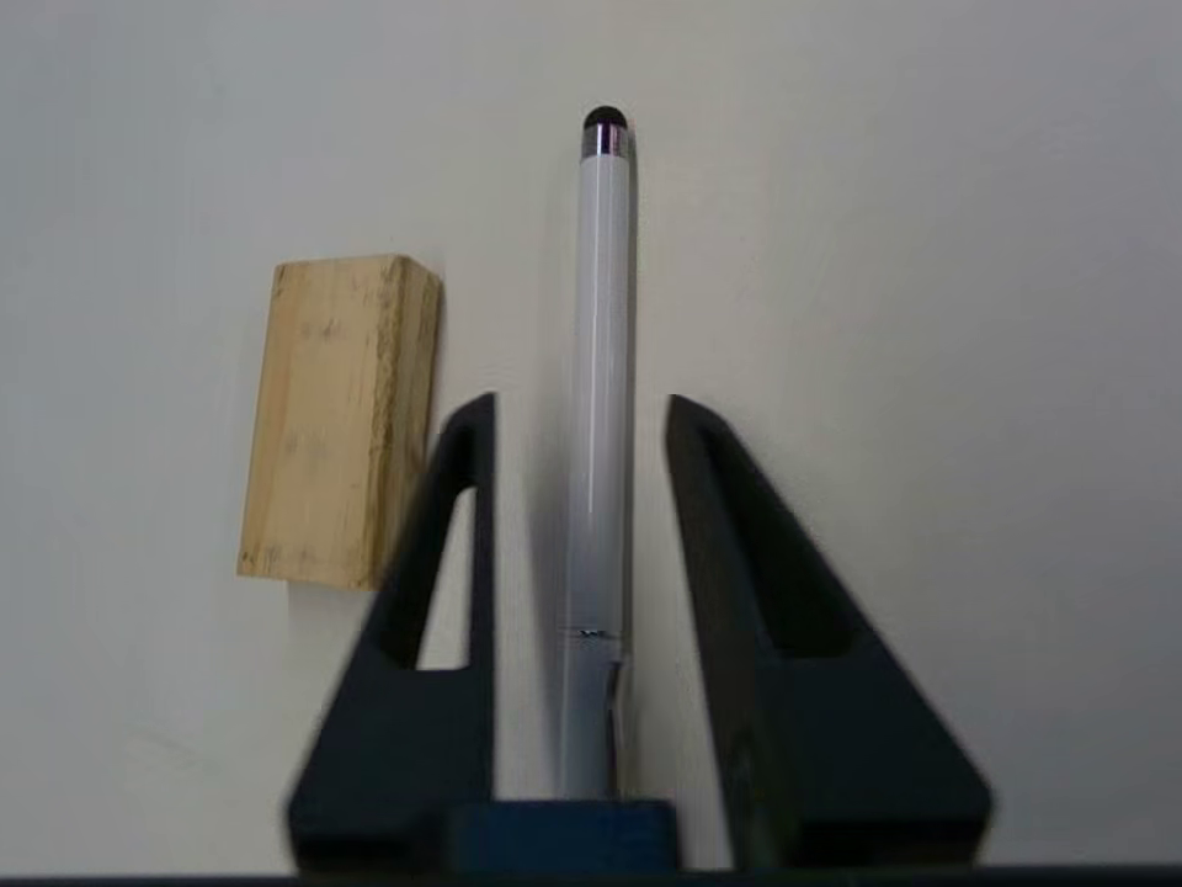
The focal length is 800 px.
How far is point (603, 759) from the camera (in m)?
0.122
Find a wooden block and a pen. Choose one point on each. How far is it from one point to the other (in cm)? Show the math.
Wooden block: at (342, 420), depth ≈ 13.8 cm
Pen: at (600, 371), depth ≈ 13.4 cm
Gap in the image plane ≈ 4.5 cm
Depth gap = 13.8 - 13.4 = 0.4 cm
Distance = √(gap in the image plane² + depth gap²) = √(4.5² + 0.4²) = 4.5 cm
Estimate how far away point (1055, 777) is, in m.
0.107
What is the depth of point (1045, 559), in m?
0.111
